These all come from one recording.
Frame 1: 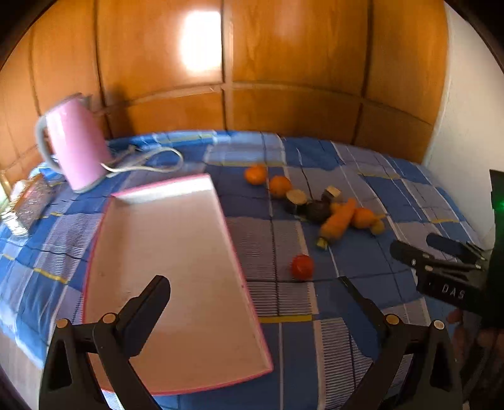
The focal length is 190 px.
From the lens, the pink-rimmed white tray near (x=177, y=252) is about 23.9 cm away.
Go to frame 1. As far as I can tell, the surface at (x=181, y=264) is 22.7 cm from the camera.
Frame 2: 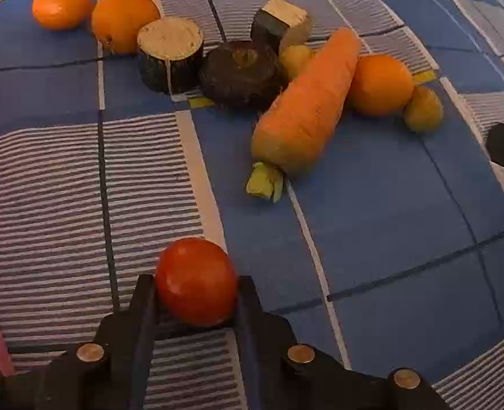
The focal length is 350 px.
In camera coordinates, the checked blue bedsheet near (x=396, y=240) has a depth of 15.4 cm.
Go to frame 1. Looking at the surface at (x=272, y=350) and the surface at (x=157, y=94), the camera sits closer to the surface at (x=272, y=350).
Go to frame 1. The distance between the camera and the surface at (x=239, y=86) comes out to 42.0 cm.
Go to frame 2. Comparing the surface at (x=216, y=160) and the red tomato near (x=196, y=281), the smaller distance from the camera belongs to the red tomato near (x=196, y=281).
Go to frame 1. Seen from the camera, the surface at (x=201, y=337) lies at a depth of 16.4 cm.
